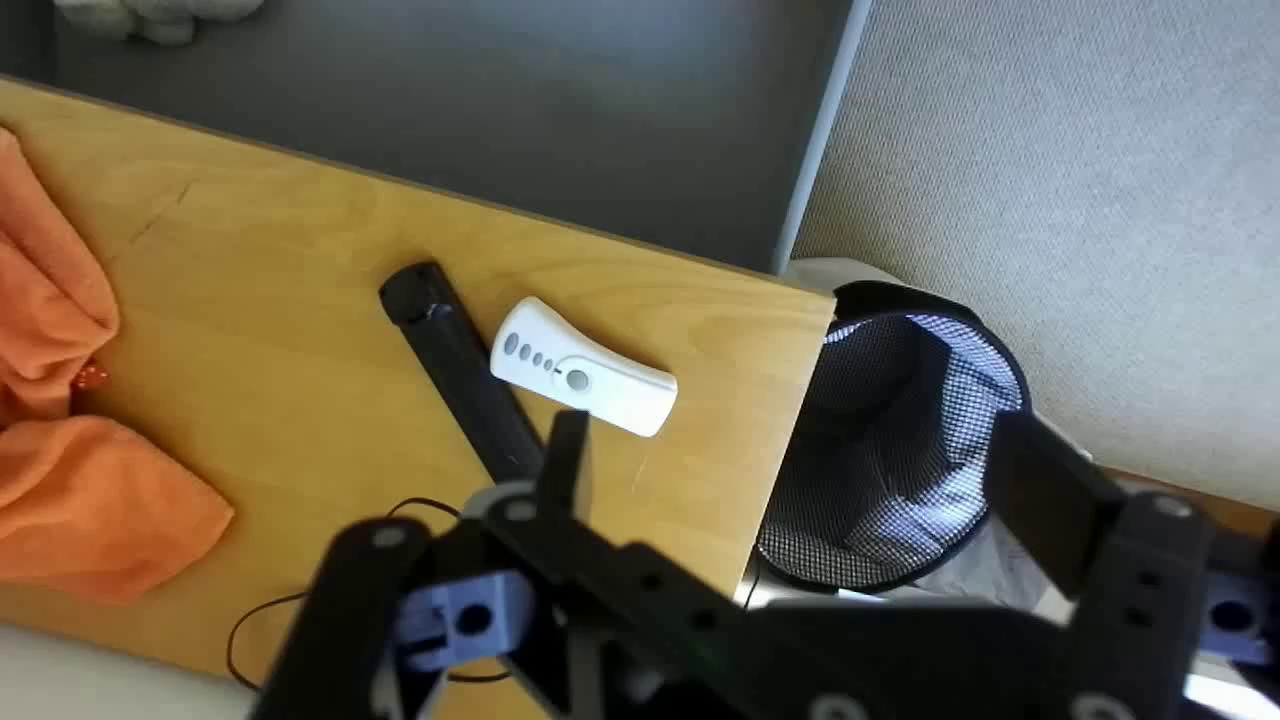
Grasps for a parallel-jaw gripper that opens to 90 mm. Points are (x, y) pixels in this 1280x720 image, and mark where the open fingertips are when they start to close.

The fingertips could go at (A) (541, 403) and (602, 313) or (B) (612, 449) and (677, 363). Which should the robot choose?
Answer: A

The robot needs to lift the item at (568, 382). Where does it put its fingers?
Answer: [[572, 395], [608, 325]]

